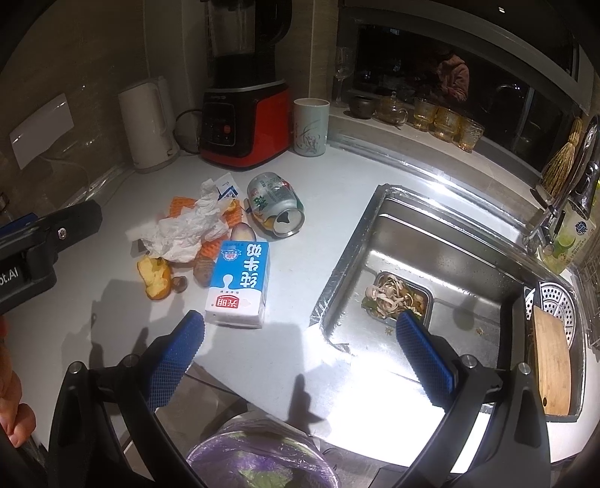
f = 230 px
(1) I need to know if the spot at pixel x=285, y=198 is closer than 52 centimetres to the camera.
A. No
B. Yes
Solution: B. Yes
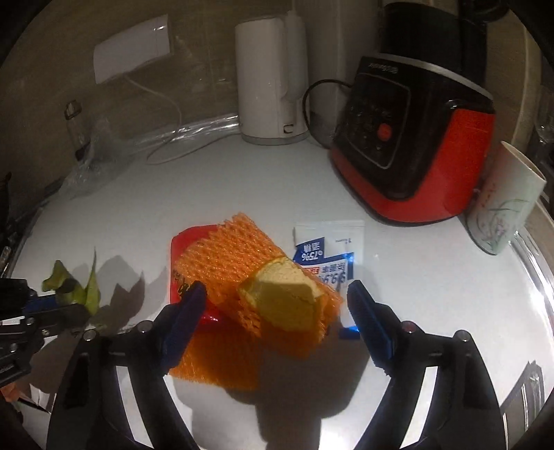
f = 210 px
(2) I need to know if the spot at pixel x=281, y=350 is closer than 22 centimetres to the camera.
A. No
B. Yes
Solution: B. Yes
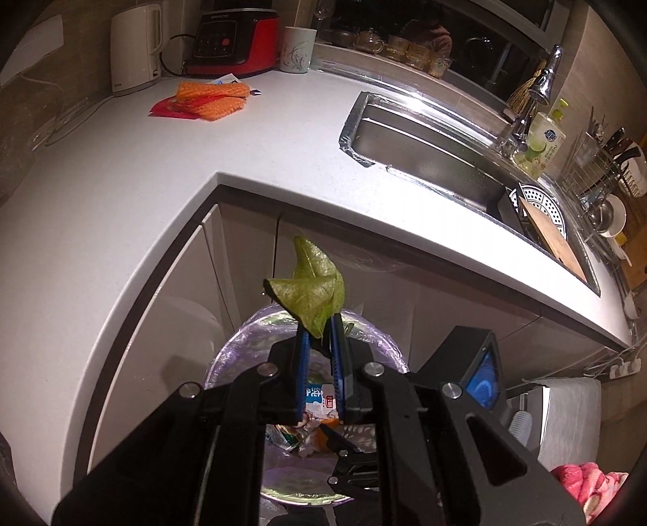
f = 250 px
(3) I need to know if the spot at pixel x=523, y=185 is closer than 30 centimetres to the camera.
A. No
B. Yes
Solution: A. No
